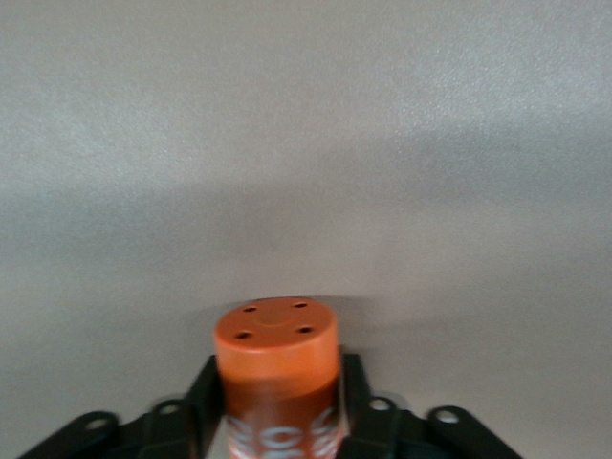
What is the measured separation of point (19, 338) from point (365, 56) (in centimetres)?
18.7

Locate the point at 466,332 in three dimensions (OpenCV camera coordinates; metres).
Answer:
(0.068, 0.042, 0.158)

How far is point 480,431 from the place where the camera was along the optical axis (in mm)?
100

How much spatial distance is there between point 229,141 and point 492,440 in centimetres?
12.9

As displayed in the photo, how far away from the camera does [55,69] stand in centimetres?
13.9

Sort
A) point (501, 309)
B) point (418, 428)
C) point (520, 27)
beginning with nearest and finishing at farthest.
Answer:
1. point (418, 428)
2. point (520, 27)
3. point (501, 309)

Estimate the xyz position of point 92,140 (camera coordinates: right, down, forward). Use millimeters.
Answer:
(-85, -37, 144)

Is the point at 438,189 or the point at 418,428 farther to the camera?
the point at 438,189

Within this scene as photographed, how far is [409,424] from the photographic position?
11.3 cm

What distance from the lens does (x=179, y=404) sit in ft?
0.383

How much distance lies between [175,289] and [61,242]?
0.050 m

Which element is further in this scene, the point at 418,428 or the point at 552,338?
the point at 552,338

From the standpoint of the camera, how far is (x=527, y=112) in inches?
5.52

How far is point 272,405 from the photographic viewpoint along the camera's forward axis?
0.397 ft

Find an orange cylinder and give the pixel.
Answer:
[277, 368]

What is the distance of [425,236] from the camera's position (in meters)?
0.150

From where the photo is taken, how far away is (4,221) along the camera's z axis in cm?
15.1

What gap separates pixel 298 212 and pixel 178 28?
8.2 centimetres
